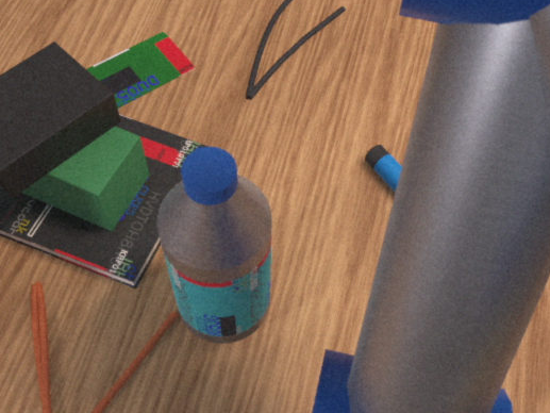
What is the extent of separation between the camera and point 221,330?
0.507m

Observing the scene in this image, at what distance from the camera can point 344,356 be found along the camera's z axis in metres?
0.379

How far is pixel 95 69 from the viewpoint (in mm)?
657

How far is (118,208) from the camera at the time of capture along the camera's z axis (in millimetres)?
555

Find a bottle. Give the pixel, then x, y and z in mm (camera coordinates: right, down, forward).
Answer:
[217, 247], at (-33, 23, 416)

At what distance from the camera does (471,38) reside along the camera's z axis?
0.226m

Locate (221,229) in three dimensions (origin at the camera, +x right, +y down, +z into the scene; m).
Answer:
(-0.030, 0.013, 0.411)

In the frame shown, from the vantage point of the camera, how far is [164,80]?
2.142 feet

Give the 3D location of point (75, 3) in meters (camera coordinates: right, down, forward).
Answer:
(-0.189, -0.192, 0.699)

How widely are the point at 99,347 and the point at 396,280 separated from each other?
30.6cm

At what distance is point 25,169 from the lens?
501 mm

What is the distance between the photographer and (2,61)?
661mm

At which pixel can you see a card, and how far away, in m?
[142, 68], 0.659 m
